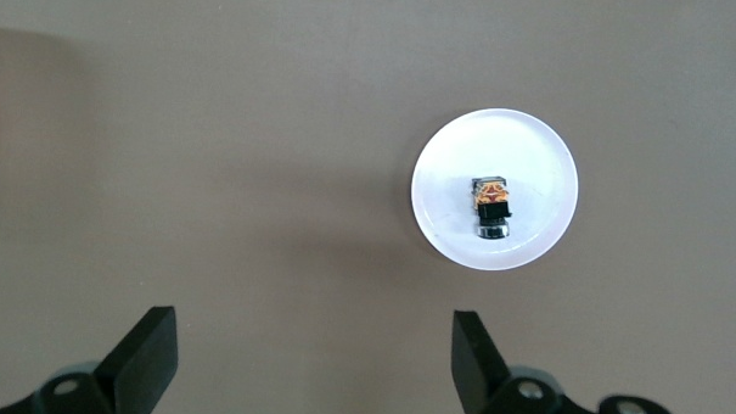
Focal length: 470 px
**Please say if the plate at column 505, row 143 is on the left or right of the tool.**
Right

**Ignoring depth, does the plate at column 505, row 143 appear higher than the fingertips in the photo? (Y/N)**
Y

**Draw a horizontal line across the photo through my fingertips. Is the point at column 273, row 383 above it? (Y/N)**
N

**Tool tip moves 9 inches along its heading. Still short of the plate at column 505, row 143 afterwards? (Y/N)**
Y

